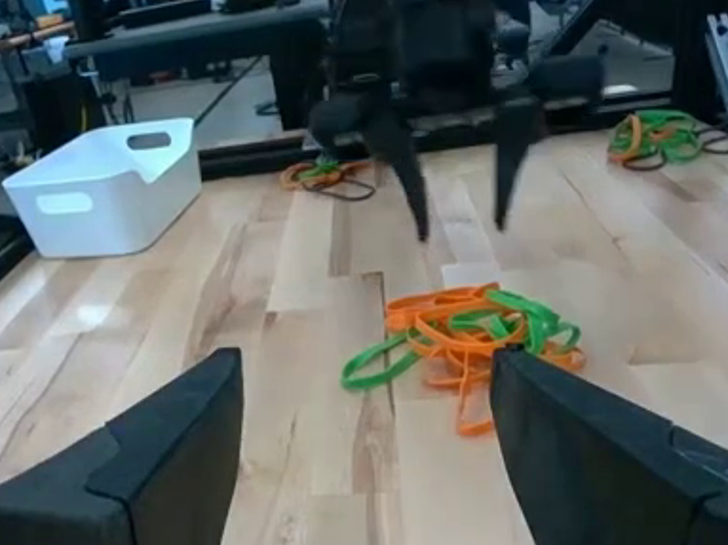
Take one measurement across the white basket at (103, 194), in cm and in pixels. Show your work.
Real size ~ 19.9 cm
Edge pixels: (15, 205), (201, 178)
Size in pixels = sqrt((201 - 15)**2 + (205 - 178)**2) = 188 px
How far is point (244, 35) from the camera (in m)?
1.02
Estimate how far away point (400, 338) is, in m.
0.39
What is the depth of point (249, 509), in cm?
29.4
